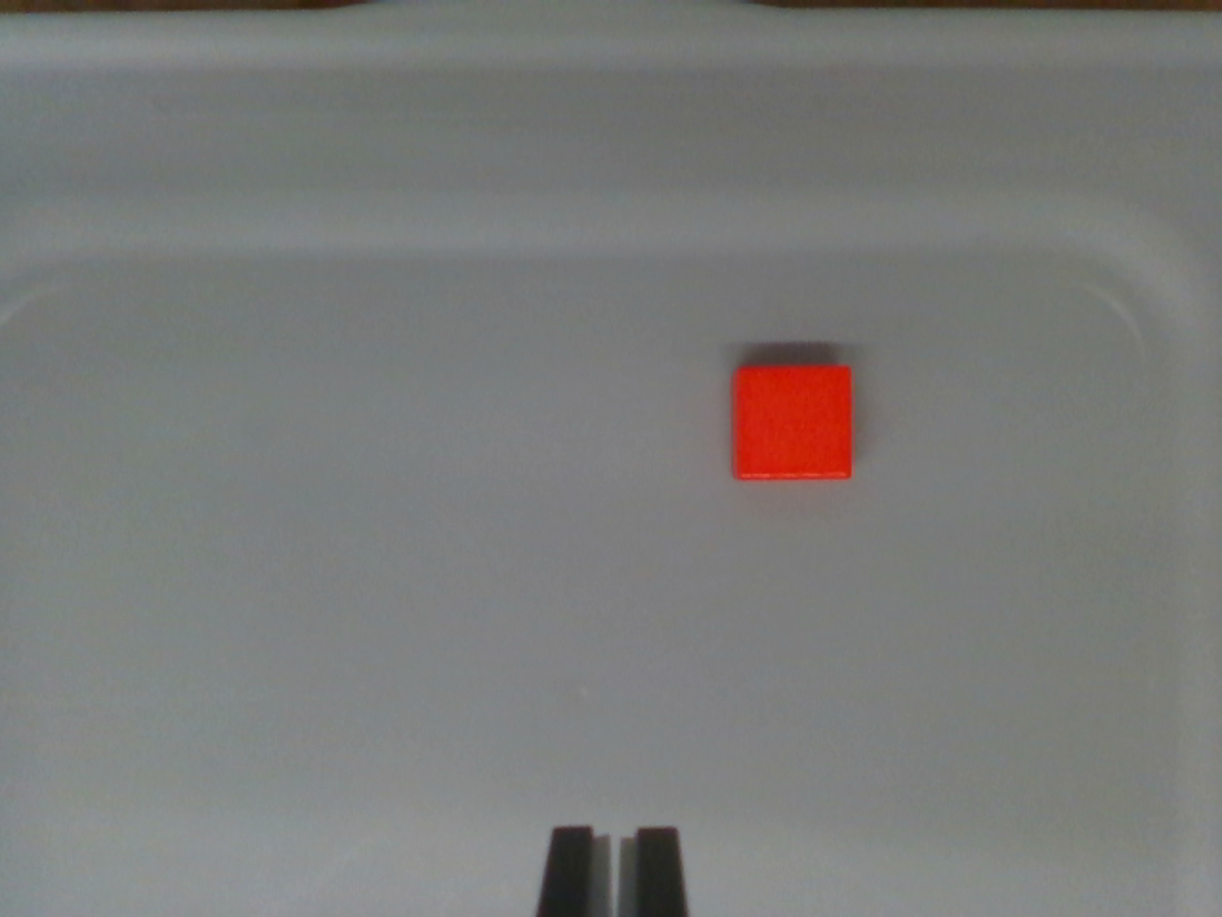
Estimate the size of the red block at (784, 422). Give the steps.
Physical size ≈ 4.5 cm
Opposite edges: (734, 422), (850, 422)
Apparent size = 850 - 734 = 116 px
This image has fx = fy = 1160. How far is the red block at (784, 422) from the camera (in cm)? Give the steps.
Distance from the camera = focal length · physical size / apparent size = 1160 · 4.5 / 116 = 45.0 cm
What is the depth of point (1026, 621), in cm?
47.4
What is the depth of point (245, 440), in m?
0.467
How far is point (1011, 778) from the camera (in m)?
0.472
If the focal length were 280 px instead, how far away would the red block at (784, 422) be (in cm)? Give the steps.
Distance from the camera = focal length · physical size / apparent size = 280 · 4.5 / 116 = 10.9 cm
